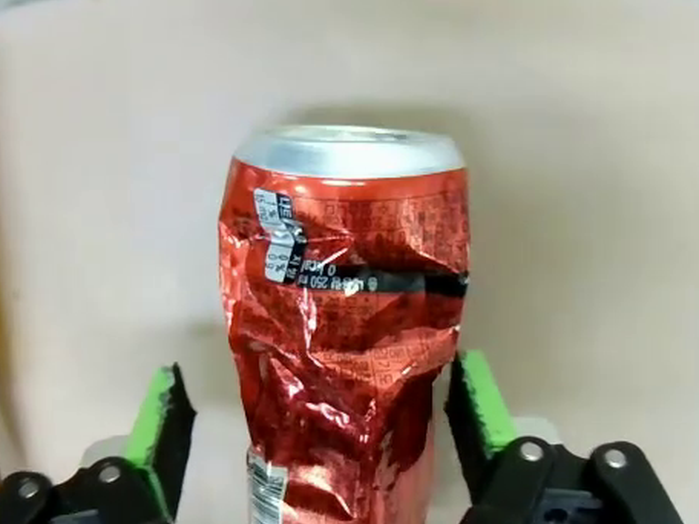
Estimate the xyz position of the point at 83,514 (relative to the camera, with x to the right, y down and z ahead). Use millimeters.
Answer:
(-47, 46, 86)

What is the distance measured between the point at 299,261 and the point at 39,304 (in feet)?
0.37

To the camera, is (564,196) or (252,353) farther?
(564,196)

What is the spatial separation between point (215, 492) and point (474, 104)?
156mm

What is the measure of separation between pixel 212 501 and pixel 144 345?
0.214 feet

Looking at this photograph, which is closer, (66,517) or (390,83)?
(66,517)

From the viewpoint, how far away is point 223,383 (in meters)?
0.17

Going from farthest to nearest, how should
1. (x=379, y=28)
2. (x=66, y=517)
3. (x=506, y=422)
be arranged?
(x=379, y=28), (x=506, y=422), (x=66, y=517)

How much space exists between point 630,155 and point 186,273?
0.14m

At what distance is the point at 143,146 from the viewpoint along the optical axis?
15.4 cm

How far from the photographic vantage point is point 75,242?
162 millimetres

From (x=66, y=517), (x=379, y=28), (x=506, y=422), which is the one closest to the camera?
(x=66, y=517)

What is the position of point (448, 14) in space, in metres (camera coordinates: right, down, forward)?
(0.028, -0.068, 0.142)

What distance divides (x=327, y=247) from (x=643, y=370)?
0.13m

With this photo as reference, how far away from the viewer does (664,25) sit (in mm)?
141

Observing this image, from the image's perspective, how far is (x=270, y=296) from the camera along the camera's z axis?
113 mm

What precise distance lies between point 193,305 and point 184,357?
19mm

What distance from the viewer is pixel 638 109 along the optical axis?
14.8 centimetres

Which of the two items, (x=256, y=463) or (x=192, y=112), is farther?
(x=192, y=112)

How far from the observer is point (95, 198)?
158 millimetres

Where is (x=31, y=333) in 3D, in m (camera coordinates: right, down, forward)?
(-0.110, 0.025, 0.171)

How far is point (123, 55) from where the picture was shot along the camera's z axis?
0.15m

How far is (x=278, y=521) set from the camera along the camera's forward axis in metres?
0.13
